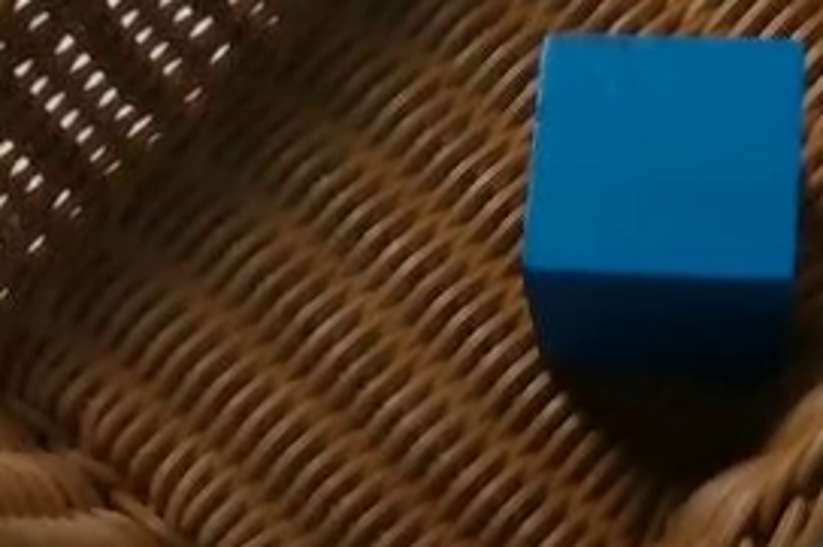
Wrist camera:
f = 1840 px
**If the blue cube at 667,164 were pushed sideways toward the image's middle, would it go right or left?**
left

**Relative to the blue cube at 667,164, is the camera's pointing error a rightward one?**
no

**To slide the basket at 122,294 away from the centre of the photo, which side of it should I push, right or left?**
right

